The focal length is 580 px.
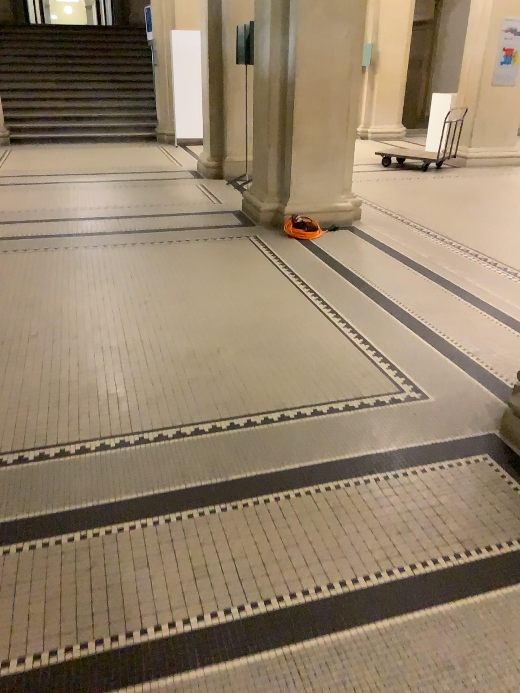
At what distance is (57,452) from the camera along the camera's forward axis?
2.37m

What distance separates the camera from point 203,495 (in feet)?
7.00

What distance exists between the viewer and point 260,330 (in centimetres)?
350

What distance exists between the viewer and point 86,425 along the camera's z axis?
255cm

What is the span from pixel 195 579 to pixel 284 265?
3.18 m

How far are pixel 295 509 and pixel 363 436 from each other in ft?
1.88

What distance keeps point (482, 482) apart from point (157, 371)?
5.42 ft

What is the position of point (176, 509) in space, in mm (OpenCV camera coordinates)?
(-297, 610, 2068)

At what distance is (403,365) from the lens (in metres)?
3.10

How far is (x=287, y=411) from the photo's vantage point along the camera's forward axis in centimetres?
268

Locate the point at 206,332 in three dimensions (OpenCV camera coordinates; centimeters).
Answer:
(-32, -4, 345)

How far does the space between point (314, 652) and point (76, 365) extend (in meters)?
1.99

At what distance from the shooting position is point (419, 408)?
2.71m

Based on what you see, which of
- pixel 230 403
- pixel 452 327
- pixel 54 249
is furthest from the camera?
pixel 54 249

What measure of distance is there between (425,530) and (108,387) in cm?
163

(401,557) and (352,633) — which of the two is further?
(401,557)

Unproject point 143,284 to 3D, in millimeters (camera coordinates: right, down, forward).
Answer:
(-840, -398, 4195)

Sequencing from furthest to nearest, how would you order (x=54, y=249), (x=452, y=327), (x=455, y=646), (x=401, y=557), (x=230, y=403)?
(x=54, y=249)
(x=452, y=327)
(x=230, y=403)
(x=401, y=557)
(x=455, y=646)

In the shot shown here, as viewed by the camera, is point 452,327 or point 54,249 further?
point 54,249

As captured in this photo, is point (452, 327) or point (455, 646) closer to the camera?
point (455, 646)

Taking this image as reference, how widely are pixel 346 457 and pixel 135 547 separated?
35.9 inches

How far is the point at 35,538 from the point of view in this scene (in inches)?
75.3

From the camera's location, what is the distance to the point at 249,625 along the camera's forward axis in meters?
1.64
